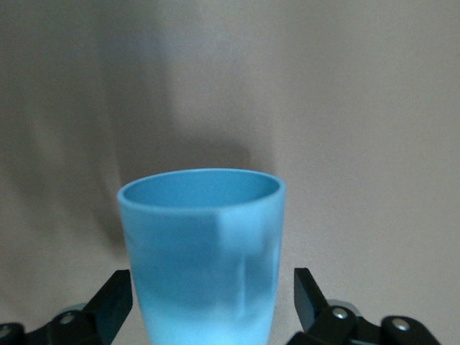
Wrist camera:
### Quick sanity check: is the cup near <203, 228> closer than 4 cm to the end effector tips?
no

